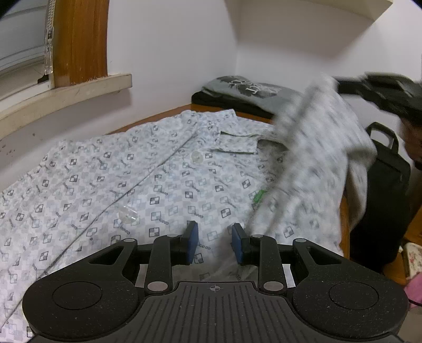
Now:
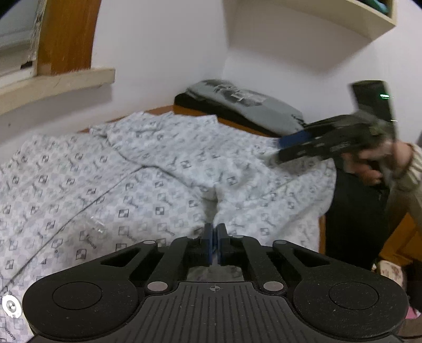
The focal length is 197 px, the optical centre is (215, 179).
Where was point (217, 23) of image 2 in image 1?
[222, 21]
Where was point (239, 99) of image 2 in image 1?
[254, 92]
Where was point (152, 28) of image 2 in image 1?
[161, 33]
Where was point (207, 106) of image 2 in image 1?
[224, 102]
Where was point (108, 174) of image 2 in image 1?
[137, 169]
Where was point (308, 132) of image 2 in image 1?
moved
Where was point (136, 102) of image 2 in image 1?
[155, 104]
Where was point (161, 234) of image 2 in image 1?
[190, 216]
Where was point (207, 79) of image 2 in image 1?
[221, 76]
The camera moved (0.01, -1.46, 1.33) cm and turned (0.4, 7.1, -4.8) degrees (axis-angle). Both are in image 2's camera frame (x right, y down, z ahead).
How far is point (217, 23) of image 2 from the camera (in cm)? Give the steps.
In image 1: (222, 21)
Lens distortion: too large to triangulate
Estimated depth: about 51.2 cm
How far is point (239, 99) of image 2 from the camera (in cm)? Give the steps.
In image 1: (254, 92)
Lens distortion: too large to triangulate
Estimated depth: about 53.0 cm
